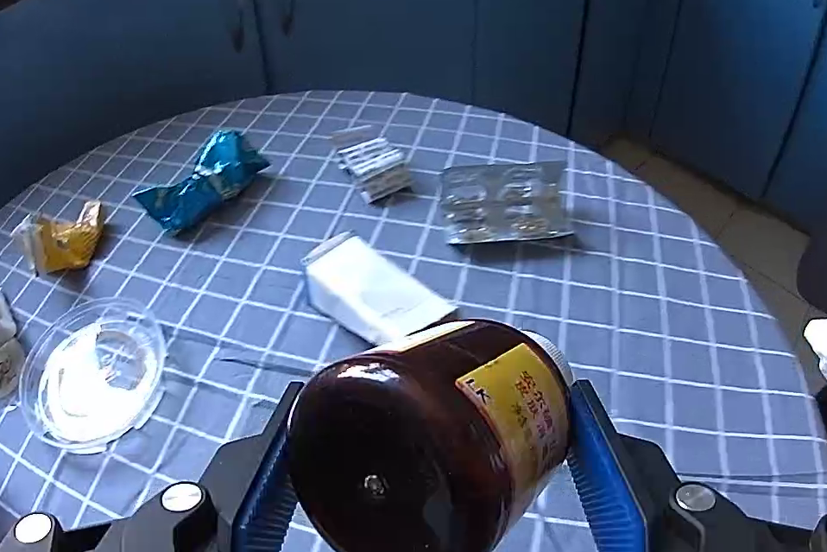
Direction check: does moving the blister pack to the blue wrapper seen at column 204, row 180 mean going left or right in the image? left
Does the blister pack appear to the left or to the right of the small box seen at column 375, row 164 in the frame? right
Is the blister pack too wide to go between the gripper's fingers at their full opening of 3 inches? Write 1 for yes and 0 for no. 0
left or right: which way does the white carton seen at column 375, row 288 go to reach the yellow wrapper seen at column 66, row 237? left
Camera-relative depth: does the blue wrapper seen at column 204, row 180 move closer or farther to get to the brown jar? closer
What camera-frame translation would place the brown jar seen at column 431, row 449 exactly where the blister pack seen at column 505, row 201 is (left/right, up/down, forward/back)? right 1.6 inches, up 2.6 inches, forward 8.7 inches
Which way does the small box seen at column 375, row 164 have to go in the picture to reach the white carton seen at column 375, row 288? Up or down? down
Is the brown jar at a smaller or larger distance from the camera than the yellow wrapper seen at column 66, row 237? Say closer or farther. closer
